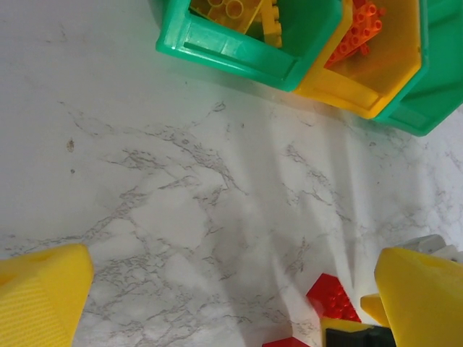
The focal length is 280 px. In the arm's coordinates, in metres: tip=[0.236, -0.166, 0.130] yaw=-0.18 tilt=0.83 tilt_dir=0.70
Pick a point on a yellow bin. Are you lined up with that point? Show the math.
Yellow bin: pixel (396, 59)
Spot straight below the gripper: (133, 227)
Offset right in the image ~ 0.234 m
Offset up in the image ~ 0.163 m
Image right, in the arm's axes = (cos(yaw), sin(yaw)) = (cos(-0.18), sin(-0.18)) = (0.984, -0.179)
Image up, in the arm's axes = (-sin(yaw), cos(yaw)) = (0.179, 0.984)
Move = offset right * image right + offset up * image up = 0.234 * (0.984, -0.179) + 0.163 * (0.179, 0.984) = (0.259, 0.119) m
Target = tip + move = (0.236, -0.166) + (0.259, 0.119) = (0.495, -0.047) m
Length of the move = sqrt(0.259**2 + 0.119**2) = 0.285 m
Lined up (within 0.02 m)? 0.285 >= 0.02, so no
